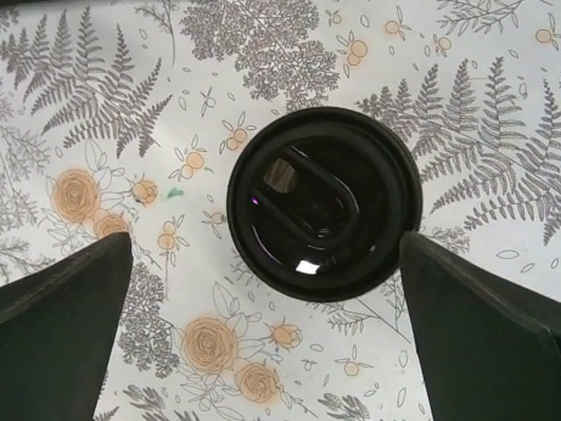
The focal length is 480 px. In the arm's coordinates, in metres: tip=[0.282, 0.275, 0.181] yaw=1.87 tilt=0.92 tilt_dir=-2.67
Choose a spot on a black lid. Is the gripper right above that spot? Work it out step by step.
Black lid: pixel (325, 189)
Spot straight below the gripper: (297, 231)
Error right in the picture: about 0.012 m
Error up in the picture: about 0.018 m
Picture right, in the arm's axes = (cos(yaw), sin(yaw)) = (cos(1.87), sin(1.87)) = (-0.295, 0.956)
Picture up, in the arm's axes = (-sin(yaw), cos(yaw)) = (-0.956, -0.295)
Move = error right * picture right + error up * picture up = 0.012 * (-0.295, 0.956) + 0.018 * (-0.956, -0.295) = (-0.021, 0.006) m
Goal = tip + move = (0.282, 0.275) + (-0.021, 0.006) = (0.261, 0.281) m
Length of the move = sqrt((-0.021)^2 + 0.006^2) = 0.022 m
Lined up (within 0.02 m)? 0.022 >= 0.02, so no
